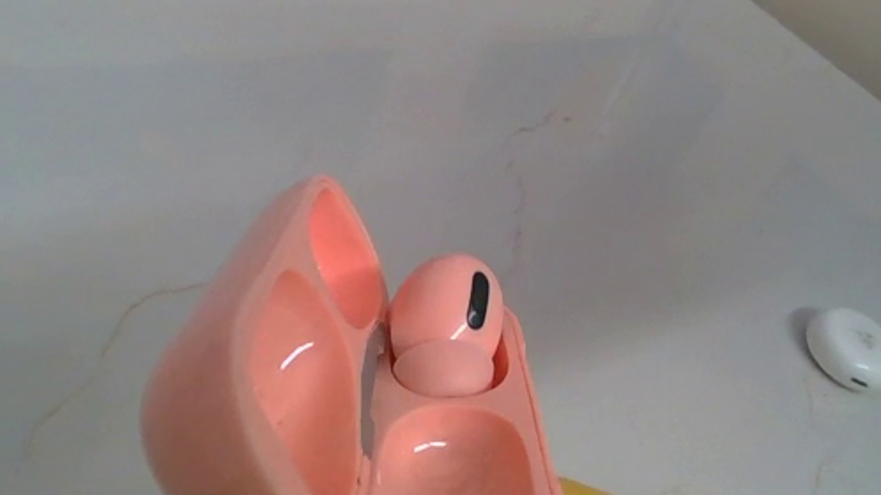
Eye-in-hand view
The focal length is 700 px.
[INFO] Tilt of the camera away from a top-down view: 47°
